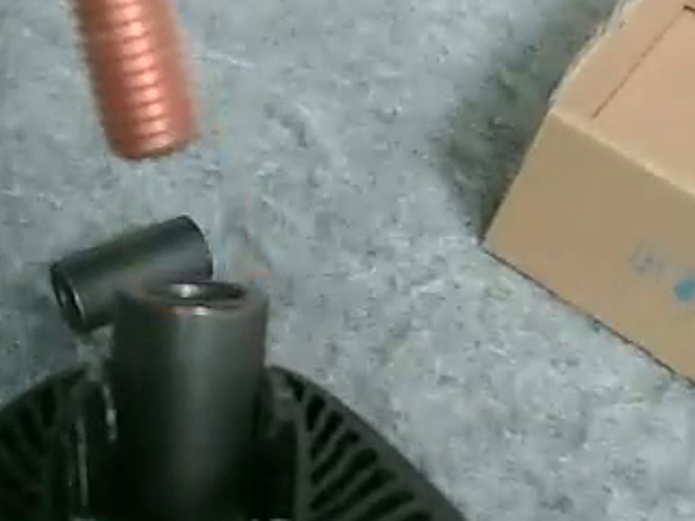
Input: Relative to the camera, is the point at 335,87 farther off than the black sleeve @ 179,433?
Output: yes
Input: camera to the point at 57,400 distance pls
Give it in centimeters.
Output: around 10.5 cm
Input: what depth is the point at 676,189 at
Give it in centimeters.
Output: around 21.4 cm
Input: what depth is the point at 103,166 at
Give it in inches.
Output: around 9.8 in
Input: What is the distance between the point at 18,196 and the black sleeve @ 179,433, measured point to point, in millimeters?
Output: around 153 mm
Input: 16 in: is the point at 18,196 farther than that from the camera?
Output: no
